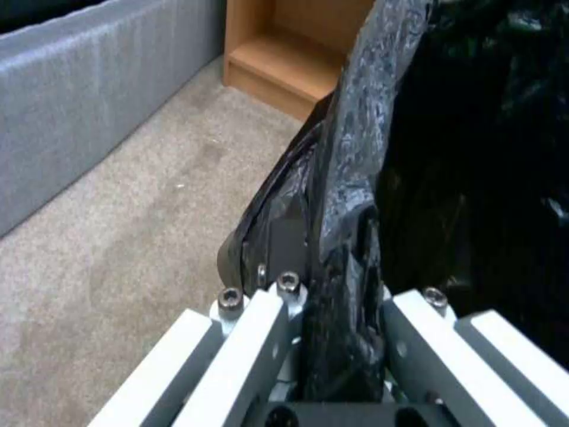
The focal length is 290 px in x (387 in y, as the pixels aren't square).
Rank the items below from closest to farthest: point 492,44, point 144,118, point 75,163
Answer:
point 492,44
point 75,163
point 144,118

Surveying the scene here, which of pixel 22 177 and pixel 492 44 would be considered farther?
pixel 22 177

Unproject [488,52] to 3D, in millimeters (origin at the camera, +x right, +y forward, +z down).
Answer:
(118, 164, -70)

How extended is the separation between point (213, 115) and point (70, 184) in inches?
12.09

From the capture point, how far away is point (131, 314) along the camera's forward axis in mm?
392

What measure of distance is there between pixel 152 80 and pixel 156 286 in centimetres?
33.8

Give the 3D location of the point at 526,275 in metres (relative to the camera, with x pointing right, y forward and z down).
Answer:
(0.172, 0.201, 0.032)

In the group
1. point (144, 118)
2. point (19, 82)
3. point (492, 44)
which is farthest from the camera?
point (144, 118)

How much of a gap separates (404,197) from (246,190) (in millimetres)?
393

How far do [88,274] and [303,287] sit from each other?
0.420 m

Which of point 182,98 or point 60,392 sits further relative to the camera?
point 182,98

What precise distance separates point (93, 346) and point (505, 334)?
1.385 feet

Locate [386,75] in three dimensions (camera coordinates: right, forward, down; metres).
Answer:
(0.036, 0.101, -0.037)

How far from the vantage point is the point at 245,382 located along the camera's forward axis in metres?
0.066

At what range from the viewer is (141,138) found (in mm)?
586

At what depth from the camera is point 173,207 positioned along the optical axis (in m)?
0.509

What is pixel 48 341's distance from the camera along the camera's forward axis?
0.353 meters

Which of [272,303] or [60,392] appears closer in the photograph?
[272,303]

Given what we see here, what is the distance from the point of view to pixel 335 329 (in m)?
0.085

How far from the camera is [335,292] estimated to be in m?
0.087

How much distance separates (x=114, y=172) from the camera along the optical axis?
0.523 metres

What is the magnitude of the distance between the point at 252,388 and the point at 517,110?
0.658 ft

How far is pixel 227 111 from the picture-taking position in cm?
70.3
